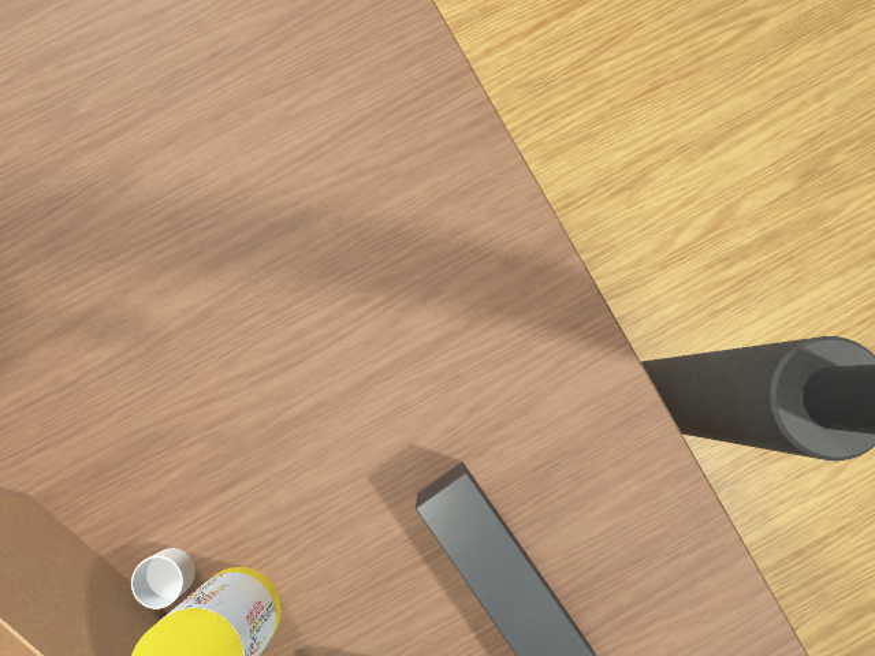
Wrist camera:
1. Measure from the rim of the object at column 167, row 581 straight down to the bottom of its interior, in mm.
21
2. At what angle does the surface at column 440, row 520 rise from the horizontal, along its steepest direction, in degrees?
0
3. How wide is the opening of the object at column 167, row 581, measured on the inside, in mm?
33
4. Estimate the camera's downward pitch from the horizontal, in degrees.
85
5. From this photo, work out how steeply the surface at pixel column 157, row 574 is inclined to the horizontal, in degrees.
0
